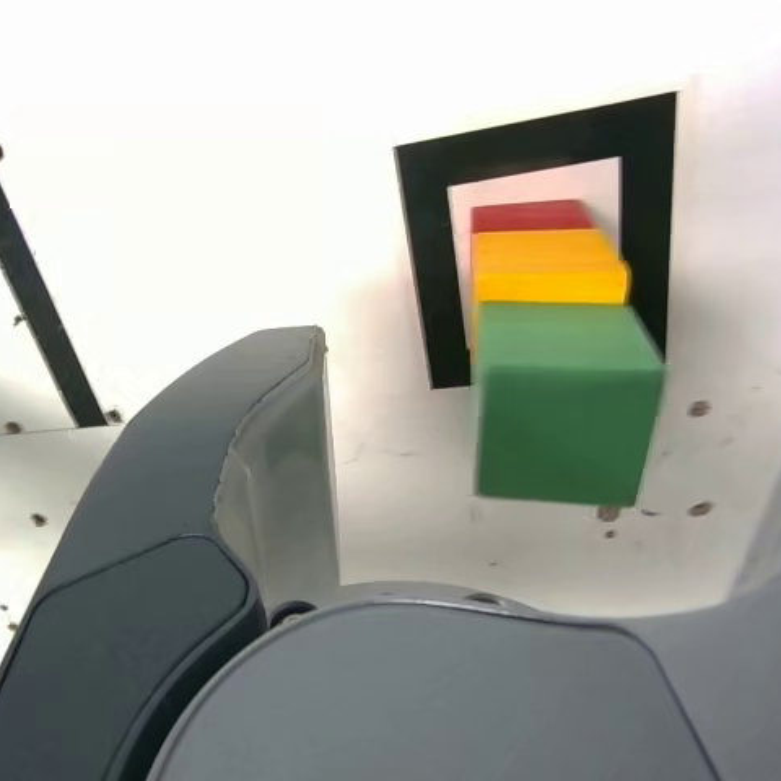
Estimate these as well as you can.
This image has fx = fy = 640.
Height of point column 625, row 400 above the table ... 121 mm
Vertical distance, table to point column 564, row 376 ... 120 mm
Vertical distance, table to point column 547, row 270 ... 78 mm
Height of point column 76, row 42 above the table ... 0 mm
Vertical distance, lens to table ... 254 mm
